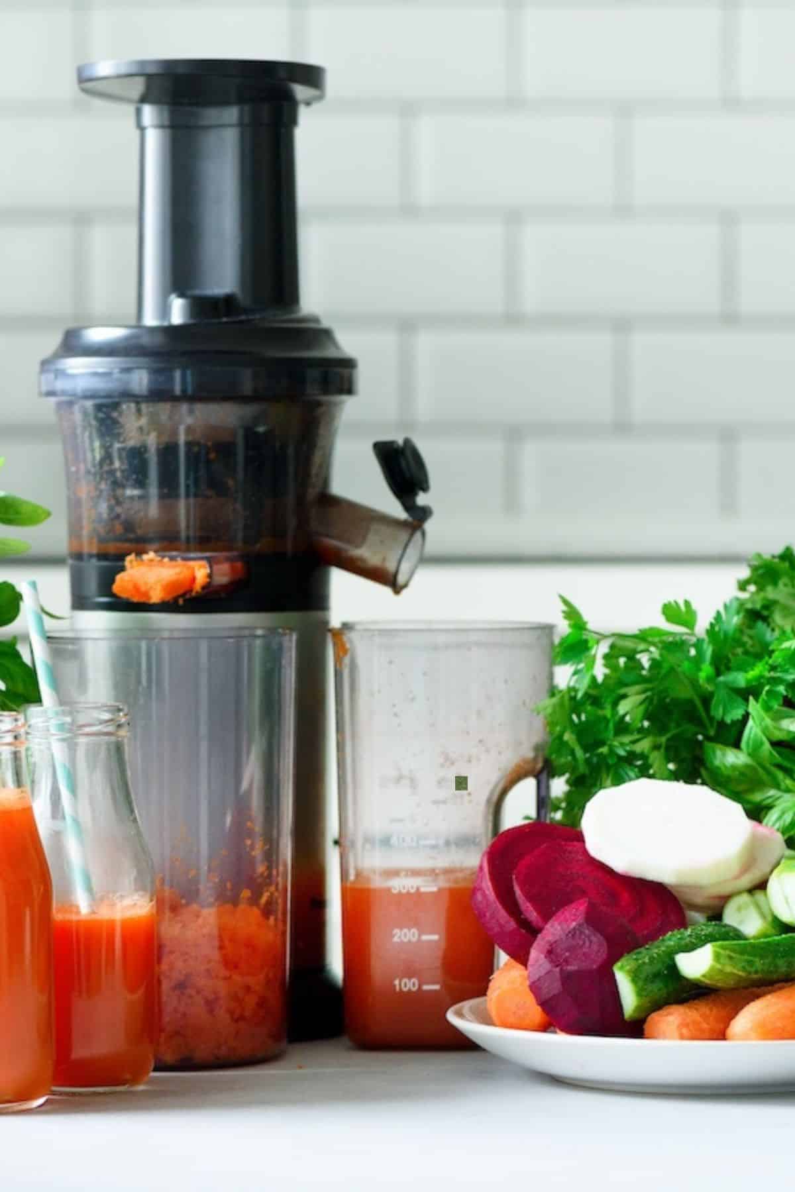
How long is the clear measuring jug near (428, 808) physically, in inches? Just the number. 7.4
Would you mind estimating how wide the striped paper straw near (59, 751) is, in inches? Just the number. 0.2
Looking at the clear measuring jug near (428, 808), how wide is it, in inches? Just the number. 3.5
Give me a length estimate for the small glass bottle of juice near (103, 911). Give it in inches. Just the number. 6.1
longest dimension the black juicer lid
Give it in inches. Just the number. 6.2
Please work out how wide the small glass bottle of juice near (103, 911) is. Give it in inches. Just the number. 1.5
